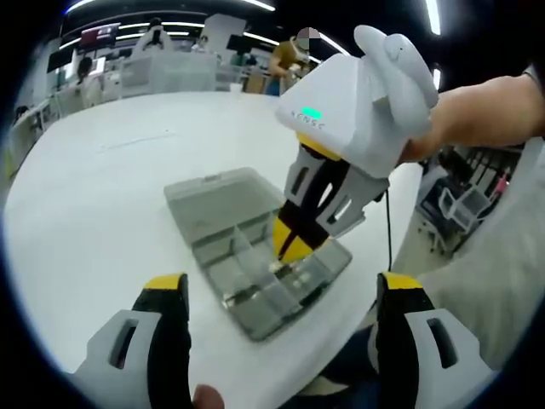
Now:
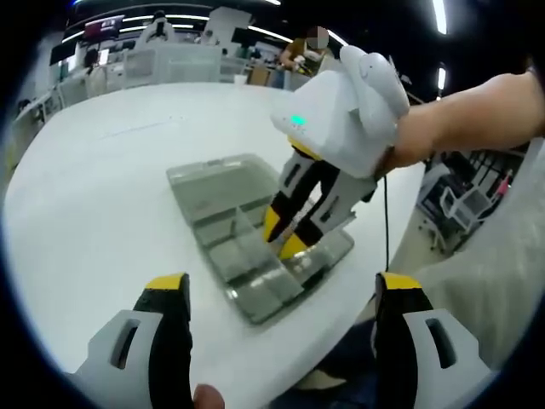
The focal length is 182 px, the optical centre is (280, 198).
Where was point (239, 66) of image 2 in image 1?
[235, 73]
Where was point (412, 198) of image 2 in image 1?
[411, 201]
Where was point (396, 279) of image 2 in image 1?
on the gripper
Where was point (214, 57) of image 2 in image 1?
[210, 65]
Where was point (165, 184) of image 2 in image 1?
[163, 201]
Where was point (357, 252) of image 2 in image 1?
[355, 265]
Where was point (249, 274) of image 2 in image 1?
[248, 291]
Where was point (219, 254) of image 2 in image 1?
[218, 272]
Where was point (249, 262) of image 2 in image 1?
[247, 279]
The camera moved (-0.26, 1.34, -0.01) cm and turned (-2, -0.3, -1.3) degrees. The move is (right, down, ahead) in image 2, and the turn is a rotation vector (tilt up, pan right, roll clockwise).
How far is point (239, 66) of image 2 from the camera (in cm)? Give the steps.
Match in image 1: (235, 73)
Lens distortion: too large to triangulate
Estimated depth ≈ 227.7 cm
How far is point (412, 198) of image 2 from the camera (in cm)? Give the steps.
Match in image 1: (411, 201)
Lens distortion: too large to triangulate
Estimated depth ≈ 52.5 cm
